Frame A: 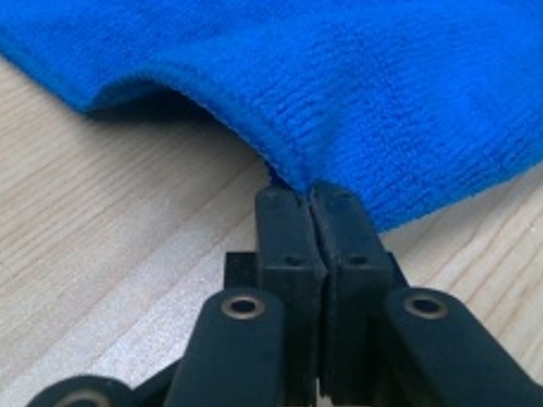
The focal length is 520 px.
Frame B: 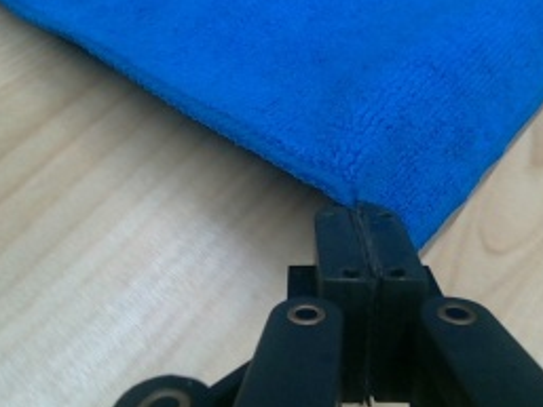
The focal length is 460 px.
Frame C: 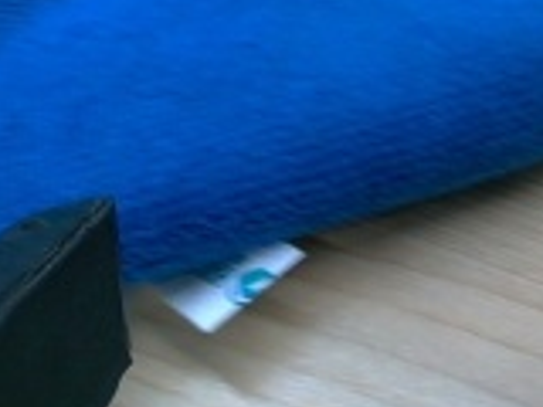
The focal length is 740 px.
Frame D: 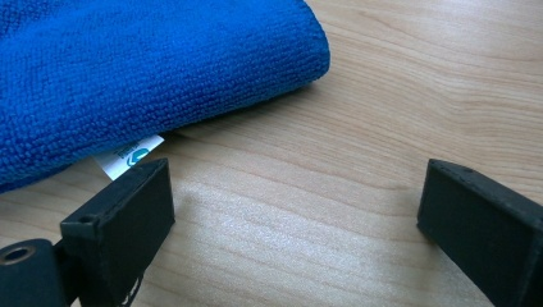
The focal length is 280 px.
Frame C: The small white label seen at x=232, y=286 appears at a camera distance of 0.126 metres.
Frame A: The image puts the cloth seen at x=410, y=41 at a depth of 0.115 metres.
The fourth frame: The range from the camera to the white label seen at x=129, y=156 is 0.092 metres.
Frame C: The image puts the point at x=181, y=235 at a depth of 0.120 metres.
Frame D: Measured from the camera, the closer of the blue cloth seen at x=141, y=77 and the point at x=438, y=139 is the blue cloth seen at x=141, y=77.
